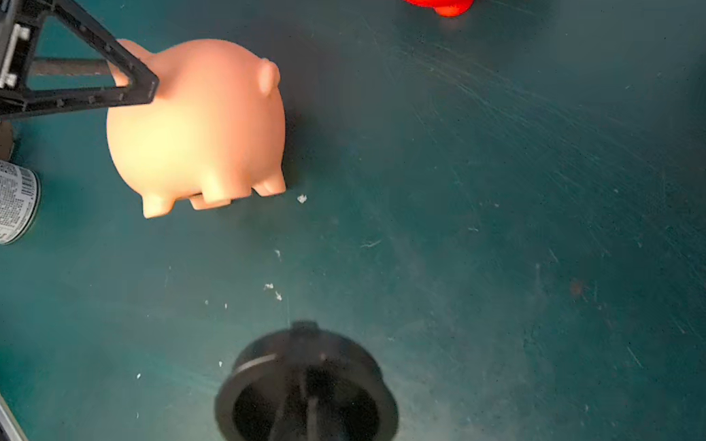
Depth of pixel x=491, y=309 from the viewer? 269 mm or so.
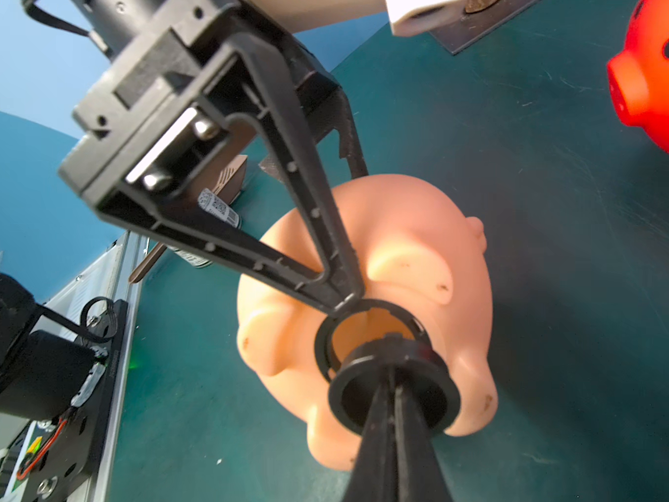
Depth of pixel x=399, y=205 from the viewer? 127 mm or so.
